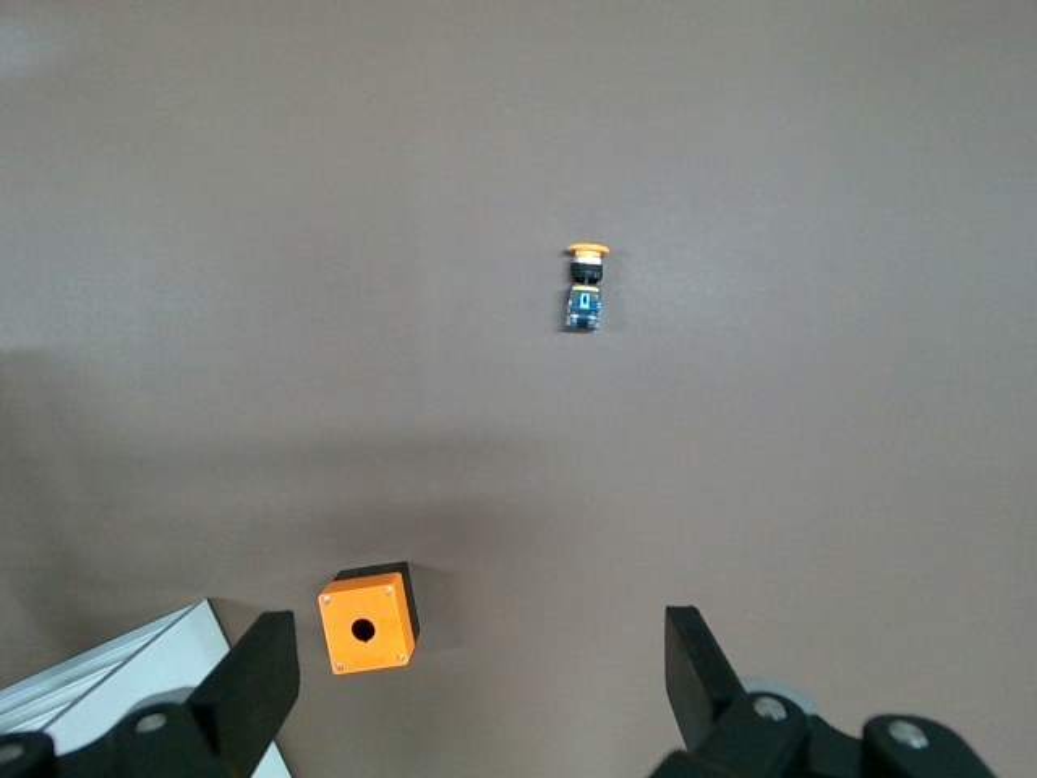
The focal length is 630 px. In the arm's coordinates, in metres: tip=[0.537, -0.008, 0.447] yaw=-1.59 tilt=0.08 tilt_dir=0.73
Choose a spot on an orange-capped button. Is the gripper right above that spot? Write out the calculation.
Orange-capped button: at (584, 290)
Spot straight below the gripper: (531, 424)
Offset right in the image ≈ 0.052 m
Offset up in the image ≈ 0.126 m
Image right, in the arm's axes = (cos(yaw), sin(yaw)) = (cos(-1.59), sin(-1.59)) = (-0.019, -1.000)
Image up, in the arm's axes = (-sin(yaw), cos(yaw)) = (1.000, -0.019)
Move = offset right × image right + offset up × image up = 0.052 × (-0.019, -1.000) + 0.126 × (1.000, -0.019) = (0.125, -0.054) m
Target = tip + move = (0.537, -0.008) + (0.125, -0.054) = (0.662, -0.062) m
Distance to move = √(0.125² + (-0.054)²) = 0.136 m
Lined up (within 0.02 m)? 0.136 ≥ 0.02, so no
